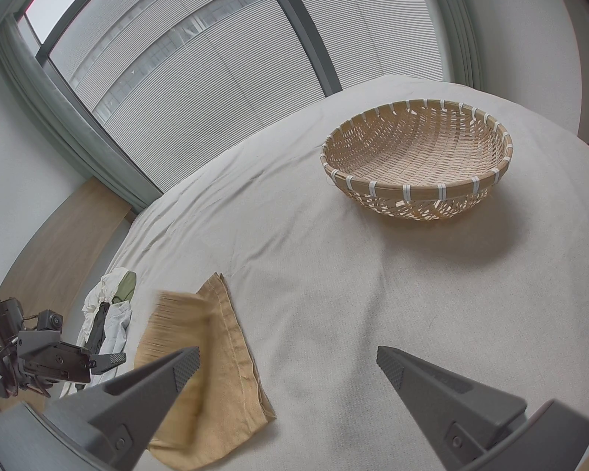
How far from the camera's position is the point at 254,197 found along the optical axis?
1.534 ft

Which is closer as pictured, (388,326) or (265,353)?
(388,326)

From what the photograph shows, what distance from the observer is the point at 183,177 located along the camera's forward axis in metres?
1.249

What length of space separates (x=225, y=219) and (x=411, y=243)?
403mm

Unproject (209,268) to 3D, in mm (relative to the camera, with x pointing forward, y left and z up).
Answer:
(362, 172, -64)

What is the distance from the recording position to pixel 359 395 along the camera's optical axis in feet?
0.431

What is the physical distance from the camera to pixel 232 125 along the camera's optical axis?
3.618 ft

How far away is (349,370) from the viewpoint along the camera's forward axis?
14.9 centimetres

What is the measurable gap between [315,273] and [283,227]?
0.122 metres

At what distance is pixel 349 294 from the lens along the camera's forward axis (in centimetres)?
20.3

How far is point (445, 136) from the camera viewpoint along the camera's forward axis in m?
0.279

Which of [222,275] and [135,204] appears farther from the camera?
[135,204]

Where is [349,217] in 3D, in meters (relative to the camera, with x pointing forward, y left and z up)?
(0.283, -0.083, 0.028)

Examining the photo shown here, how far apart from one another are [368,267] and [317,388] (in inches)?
5.61

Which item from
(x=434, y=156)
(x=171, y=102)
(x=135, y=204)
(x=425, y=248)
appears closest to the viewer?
(x=425, y=248)

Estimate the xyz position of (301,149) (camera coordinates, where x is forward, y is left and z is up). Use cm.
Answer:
(53.9, -2.3, 25.1)

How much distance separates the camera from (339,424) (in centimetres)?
11.9

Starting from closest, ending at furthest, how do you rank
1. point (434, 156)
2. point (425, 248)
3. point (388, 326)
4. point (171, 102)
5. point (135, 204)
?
1. point (388, 326)
2. point (425, 248)
3. point (434, 156)
4. point (171, 102)
5. point (135, 204)

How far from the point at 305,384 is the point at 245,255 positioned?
232 mm

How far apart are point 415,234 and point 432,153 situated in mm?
196

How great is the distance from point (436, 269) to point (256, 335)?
22.7 cm

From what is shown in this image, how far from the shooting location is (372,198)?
21.4cm

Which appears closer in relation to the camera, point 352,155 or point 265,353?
point 265,353
